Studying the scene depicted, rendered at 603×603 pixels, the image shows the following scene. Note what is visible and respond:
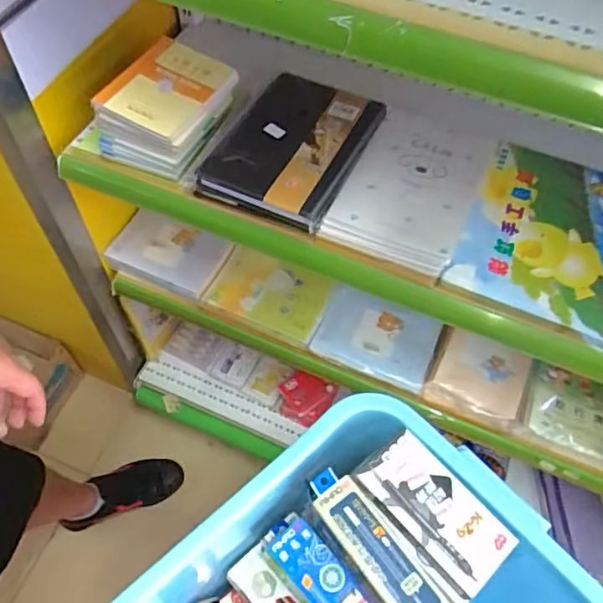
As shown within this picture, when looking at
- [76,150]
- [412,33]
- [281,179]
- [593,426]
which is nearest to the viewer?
[412,33]

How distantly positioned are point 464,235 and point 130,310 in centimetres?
66.9

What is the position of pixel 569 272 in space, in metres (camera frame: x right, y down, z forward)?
(0.292, -0.031, 0.605)

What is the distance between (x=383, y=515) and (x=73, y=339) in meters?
0.952

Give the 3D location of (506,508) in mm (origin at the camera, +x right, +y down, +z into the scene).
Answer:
(196, 198, 532)

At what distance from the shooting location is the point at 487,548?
51.2 cm

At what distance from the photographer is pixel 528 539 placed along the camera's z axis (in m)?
0.522

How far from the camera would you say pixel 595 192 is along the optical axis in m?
0.673

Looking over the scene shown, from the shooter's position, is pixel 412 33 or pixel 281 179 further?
pixel 281 179

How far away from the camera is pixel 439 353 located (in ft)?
2.747

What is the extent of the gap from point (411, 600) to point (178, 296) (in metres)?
0.573

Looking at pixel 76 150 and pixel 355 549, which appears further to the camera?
pixel 76 150

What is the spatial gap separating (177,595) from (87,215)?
52.0 centimetres

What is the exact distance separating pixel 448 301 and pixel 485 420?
284mm

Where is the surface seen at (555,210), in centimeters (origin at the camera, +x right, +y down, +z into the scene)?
(30.0, -10.7, 65.7)

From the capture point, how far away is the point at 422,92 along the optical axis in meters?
0.755

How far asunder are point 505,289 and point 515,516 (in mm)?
225

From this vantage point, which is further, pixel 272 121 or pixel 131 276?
pixel 131 276

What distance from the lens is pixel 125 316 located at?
1060 mm

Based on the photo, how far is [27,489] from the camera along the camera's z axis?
2.647ft

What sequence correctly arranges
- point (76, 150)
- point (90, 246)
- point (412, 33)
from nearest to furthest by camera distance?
point (412, 33) → point (76, 150) → point (90, 246)

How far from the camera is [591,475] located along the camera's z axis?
2.572 feet

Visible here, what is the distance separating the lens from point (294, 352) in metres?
0.864
